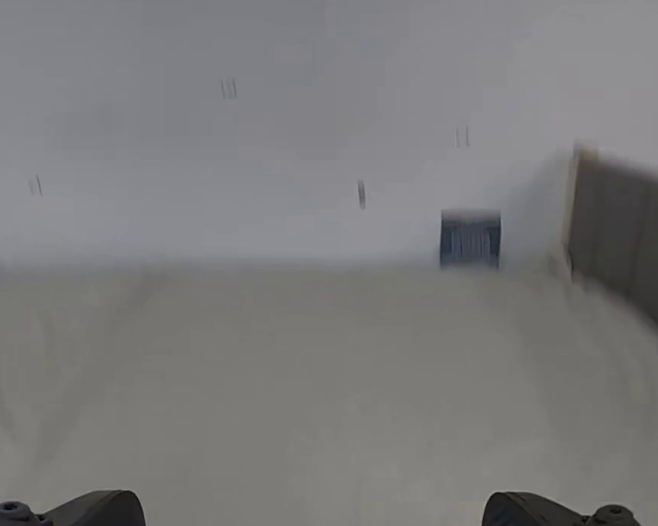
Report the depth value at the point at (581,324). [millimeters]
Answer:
750 mm
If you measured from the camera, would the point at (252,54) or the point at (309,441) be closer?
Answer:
the point at (309,441)
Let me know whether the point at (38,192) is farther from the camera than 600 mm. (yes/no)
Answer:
yes
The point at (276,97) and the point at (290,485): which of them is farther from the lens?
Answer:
the point at (276,97)
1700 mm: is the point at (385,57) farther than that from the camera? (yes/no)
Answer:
no
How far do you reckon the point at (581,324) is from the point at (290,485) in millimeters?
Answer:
634 mm
